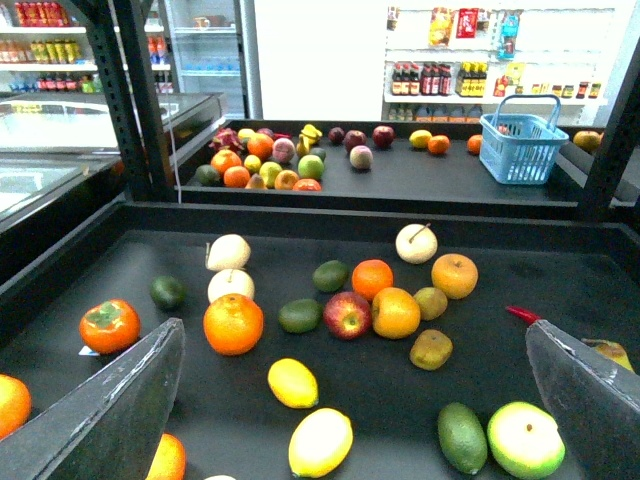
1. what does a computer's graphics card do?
it processes and renders the images that get shown on the screen.
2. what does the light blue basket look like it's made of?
it looks like it's made of plastic.
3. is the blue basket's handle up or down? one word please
up
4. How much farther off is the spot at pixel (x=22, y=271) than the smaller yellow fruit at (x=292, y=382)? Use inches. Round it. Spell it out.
Seven inches
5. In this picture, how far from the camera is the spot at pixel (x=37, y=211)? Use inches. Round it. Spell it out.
Thirty-three inches
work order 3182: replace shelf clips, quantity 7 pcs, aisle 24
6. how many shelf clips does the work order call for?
it calls for 7 pcs.
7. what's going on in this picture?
a gripper's grey jaws are over a dark display counter scattered with colorful fruit, with a basket and shelves of bottles and other goods behind it.
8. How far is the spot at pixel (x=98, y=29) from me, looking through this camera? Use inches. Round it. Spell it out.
Thirty-one inches
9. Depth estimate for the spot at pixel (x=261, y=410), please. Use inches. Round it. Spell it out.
Twenty-three inches
